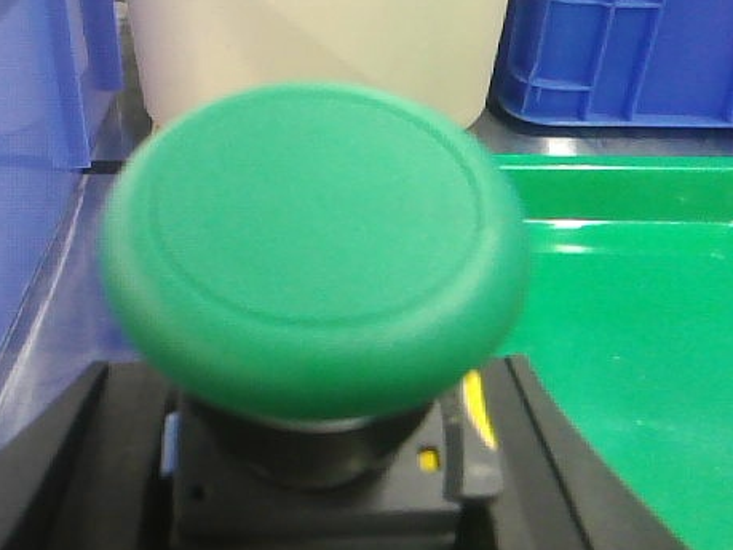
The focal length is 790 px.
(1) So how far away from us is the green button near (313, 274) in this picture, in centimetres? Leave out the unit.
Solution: 7.0
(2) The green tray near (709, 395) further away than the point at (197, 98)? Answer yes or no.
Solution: No.
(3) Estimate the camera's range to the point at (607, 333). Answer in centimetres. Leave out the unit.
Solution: 37.5
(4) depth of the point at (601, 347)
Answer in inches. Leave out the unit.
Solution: 14.5
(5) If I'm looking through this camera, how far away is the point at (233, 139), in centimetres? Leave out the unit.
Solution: 8.0
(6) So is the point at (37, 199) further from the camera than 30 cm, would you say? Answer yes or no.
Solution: Yes.
